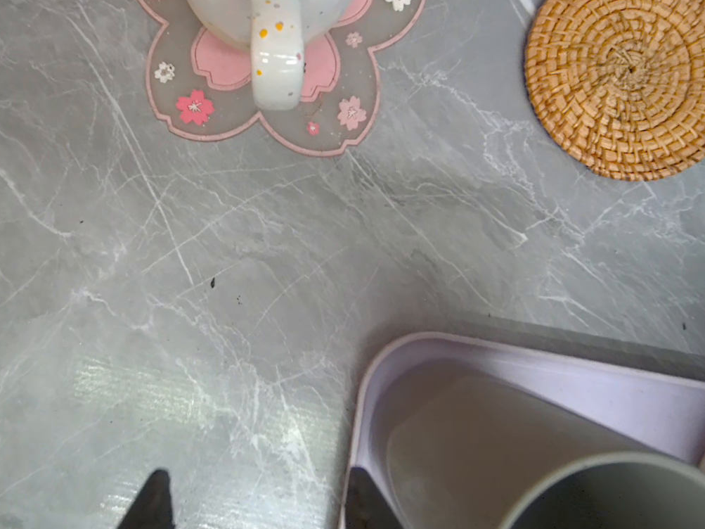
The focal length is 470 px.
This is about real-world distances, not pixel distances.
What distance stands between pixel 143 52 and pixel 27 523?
0.227 meters

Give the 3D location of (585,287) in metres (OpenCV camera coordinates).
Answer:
(0.113, 0.009, 0.268)

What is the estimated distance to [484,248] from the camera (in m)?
0.257

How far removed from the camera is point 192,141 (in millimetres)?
227

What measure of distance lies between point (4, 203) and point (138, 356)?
0.100 meters

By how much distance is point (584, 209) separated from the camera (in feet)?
0.877

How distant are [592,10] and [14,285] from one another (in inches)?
12.62

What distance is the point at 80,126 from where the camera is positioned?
8.49 inches

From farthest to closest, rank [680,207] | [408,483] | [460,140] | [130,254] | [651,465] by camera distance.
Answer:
[680,207]
[460,140]
[130,254]
[408,483]
[651,465]

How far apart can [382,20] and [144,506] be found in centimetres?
23.3

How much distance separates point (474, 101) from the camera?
256 mm

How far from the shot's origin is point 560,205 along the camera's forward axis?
10.43 inches

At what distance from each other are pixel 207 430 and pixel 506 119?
21.1 centimetres

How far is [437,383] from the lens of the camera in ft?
0.756

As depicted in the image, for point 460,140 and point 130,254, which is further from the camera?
point 460,140

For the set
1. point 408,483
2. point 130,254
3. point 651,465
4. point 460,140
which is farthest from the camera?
point 460,140

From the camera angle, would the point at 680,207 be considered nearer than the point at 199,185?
No

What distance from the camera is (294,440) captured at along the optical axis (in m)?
0.240

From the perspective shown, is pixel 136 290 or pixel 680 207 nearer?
pixel 136 290

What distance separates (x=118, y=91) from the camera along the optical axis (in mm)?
219

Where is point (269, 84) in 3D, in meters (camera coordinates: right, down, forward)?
(-0.028, -0.056, 0.152)

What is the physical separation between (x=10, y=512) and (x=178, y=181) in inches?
6.83

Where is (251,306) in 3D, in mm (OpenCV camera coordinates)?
(-52, 19, 234)
